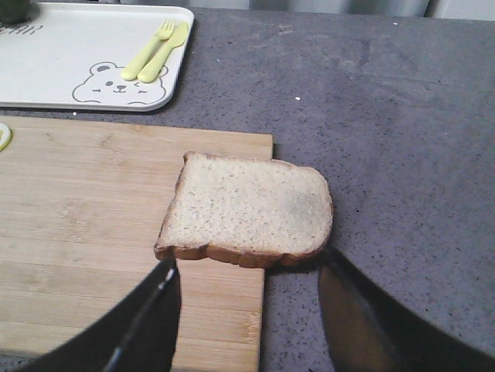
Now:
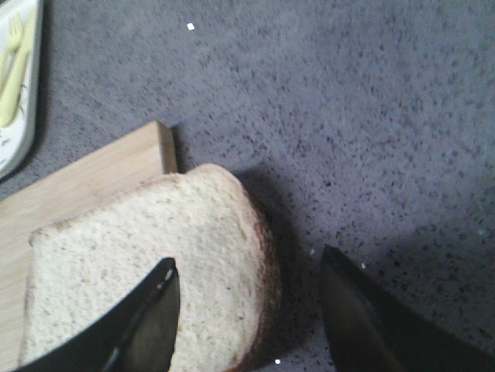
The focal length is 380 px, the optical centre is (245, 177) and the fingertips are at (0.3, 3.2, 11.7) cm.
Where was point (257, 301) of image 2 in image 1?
[324, 233]
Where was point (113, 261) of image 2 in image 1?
[244, 186]
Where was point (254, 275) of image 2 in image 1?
[325, 223]
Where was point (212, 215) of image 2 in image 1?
[308, 190]
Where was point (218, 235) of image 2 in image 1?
[309, 200]
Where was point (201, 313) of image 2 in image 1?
[293, 227]
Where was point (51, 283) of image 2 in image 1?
[198, 181]
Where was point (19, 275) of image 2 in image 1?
[155, 171]
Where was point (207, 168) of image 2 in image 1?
[310, 169]
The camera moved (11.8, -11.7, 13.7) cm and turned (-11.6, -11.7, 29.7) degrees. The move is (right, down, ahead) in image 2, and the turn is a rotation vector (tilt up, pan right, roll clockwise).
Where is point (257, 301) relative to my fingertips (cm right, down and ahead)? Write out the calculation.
Same point in image 1: (324, 233)
Lens distortion: small
Corrected for the turn = (324, 233) rotated by (11.6, 11.7, -29.7) degrees = (406, 89)
Parallax in y = 89 - 301 = -212 px
Pixels from centre = 89 - 177 = -88 px
Depth = (focal length * move down - pixels from centre * move ahead) / parallax = (380 * (-11.7) - (-88) * 13.7) / (-212) = (-4446 - (-1205.6)) / (-212) = -3240.4 / (-212) = 15.3 cm
Right of the camera = (x - centre x) * depth / focal length = (257 - 245) * 15.3 / 380 = 0.5 cm
Down from the camera = (y - centre y) * depth / focal length = (301 - 177) * 15.3 / 380 = 5.0 cm
From the fingertips = (right, down, depth) - fingertips = (0.5, 5.0, 15.3) - (0.3, 3.2, 11.7) = (0.2, 1.8, 3.6) cm
Would closing now pinch that exact spot? no
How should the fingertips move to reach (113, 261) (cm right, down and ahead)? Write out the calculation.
Same point in image 1: (244, 186)
Lens distortion: small
Corrected for the turn = (244, 186) rotated by (11.6, 11.7, -29.7) degrees = (305, 90)
Parallax in x = 305 - 113 = 192 px
Pixels from centre = 305 - 245 = 60 px
Depth = (focal length * move right - pixels from centre * move ahead) / parallax = (380 * 11.8 - 60 * 13.7) / 192 = (4484 - 822) / 192 = 3662 / 192 = 19.1 cm
Right of the camera = (x - centre x) * depth / focal length = (113 - 245) * 19.1 / 380 = -6.6 cm
Down from the camera = (y - centre y) * depth / focal length = (261 - 177) * 19.1 / 380 = 4.2 cm
From the fingertips = (right, down, depth) - fingertips = (-6.6, 4.2, 19.1) - (0.3, 3.2, 11.7) = (-6.9, 1.0, 7.4) cm
Would closing now pinch that exact spot? no
